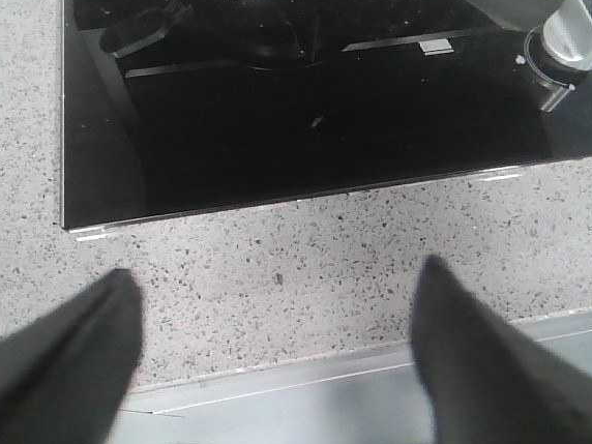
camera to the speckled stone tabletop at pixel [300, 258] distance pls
10.7 inches

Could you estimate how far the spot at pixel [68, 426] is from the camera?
3.3 inches

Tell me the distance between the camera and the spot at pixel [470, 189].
11.4 inches

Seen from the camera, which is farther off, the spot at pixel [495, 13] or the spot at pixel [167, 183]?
the spot at pixel [495, 13]

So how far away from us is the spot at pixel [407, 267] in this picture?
10.7 inches

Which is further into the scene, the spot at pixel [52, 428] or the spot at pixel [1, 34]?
the spot at pixel [1, 34]

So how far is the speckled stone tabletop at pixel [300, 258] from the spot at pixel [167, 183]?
3.4 inches

